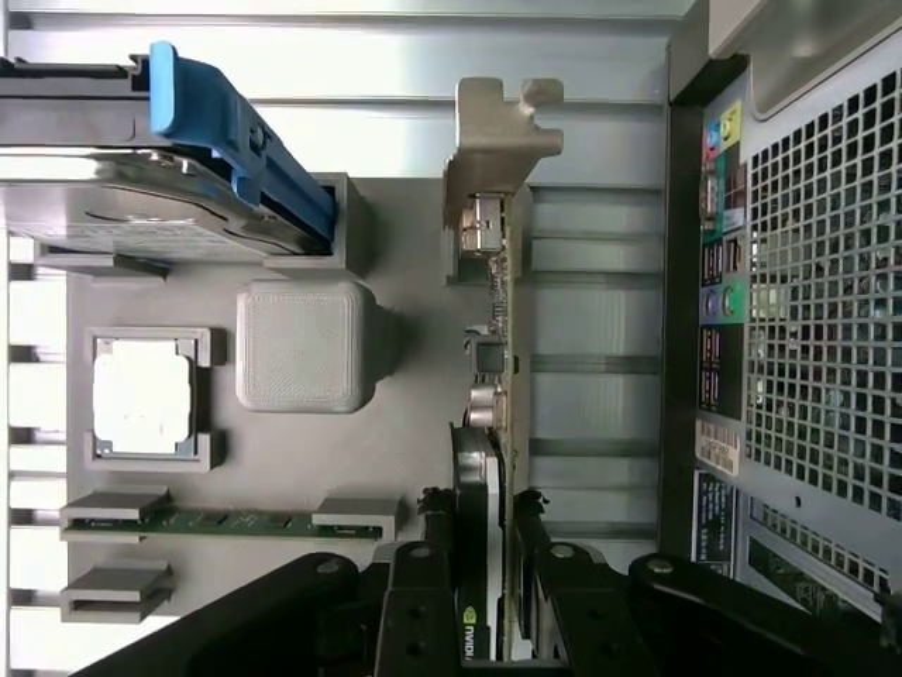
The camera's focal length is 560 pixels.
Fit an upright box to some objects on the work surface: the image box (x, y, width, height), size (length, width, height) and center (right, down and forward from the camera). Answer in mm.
gray plastic holder: [311, 498, 92, 44], [37, 13, 26], [-41, 80, 249] mm
gray plastic holder: [61, 560, 112, 65], [40, 18, 24], [-151, 115, 249] mm
gray plastic holder: [61, 485, 111, 59], [38, 18, 25], [-150, 79, 249] mm

